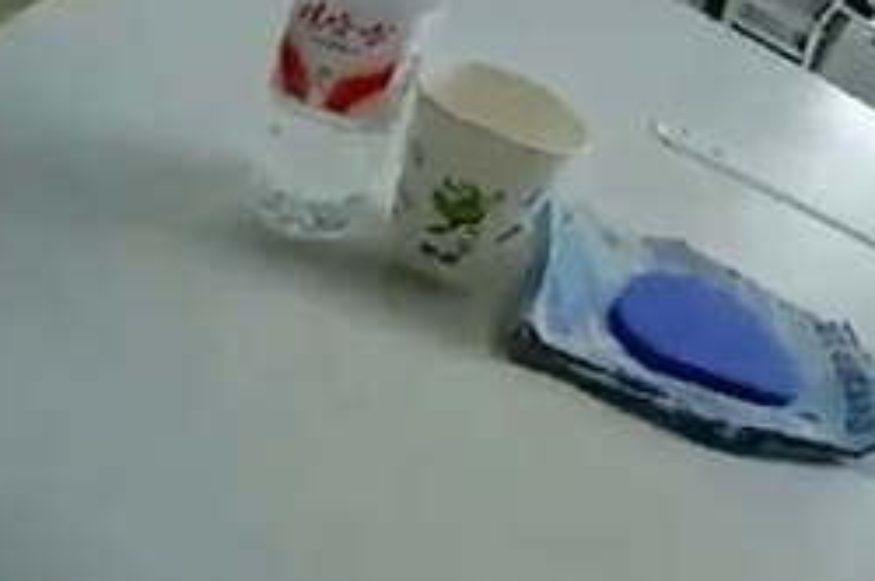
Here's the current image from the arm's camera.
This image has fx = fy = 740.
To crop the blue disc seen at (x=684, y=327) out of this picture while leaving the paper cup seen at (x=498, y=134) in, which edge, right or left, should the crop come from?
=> right
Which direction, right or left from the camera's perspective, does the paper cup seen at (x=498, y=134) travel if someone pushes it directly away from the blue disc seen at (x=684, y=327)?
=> left
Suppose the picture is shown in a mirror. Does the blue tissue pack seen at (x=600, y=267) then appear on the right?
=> no
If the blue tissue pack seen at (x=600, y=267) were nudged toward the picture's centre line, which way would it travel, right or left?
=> left
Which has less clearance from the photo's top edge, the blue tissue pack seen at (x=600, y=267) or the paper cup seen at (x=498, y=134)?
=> the paper cup
